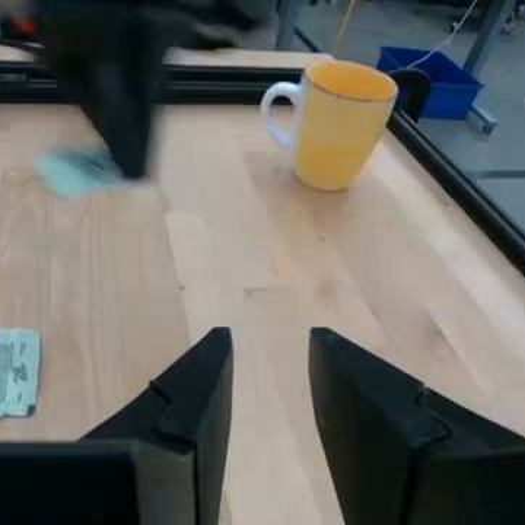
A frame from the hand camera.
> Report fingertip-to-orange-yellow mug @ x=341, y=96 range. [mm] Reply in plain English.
The orange-yellow mug @ x=341, y=96 lies roughly 331 mm from the fingertips.
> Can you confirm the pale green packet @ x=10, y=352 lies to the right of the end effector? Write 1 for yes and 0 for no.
0
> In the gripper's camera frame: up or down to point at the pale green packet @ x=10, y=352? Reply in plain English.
As shown by the wrist cam, the gripper reaches the pale green packet @ x=10, y=352 in aim by moving down.
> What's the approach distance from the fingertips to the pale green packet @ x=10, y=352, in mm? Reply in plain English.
The pale green packet @ x=10, y=352 lies ahead of the gripper tips, along the gripper axis, by 154 mm.
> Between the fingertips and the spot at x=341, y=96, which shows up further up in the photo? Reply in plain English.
In the photo, the spot at x=341, y=96 appears further up.
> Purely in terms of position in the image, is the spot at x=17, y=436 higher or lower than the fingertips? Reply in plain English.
The spot at x=17, y=436 is lower in the image.
